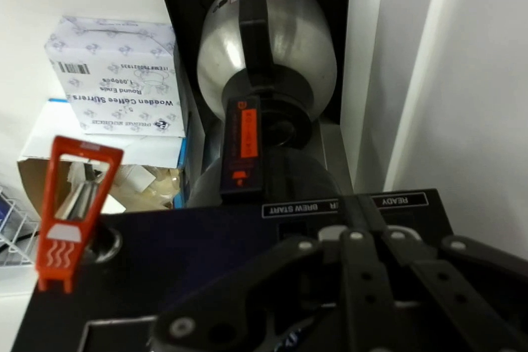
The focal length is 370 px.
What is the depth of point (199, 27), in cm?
45.8
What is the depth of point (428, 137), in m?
0.382
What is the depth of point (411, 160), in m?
0.440
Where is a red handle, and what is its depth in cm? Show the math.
Location: (65, 235)
Edge pixels: (59, 280), (89, 142)
Span in pixels = √((89 − 59)² + (280 − 142)²) = 141 px
Real span ≈ 5.7 cm
Depth = focal length × real span / span in pixels = 370 × 5.7 / 141 = 15.0 cm
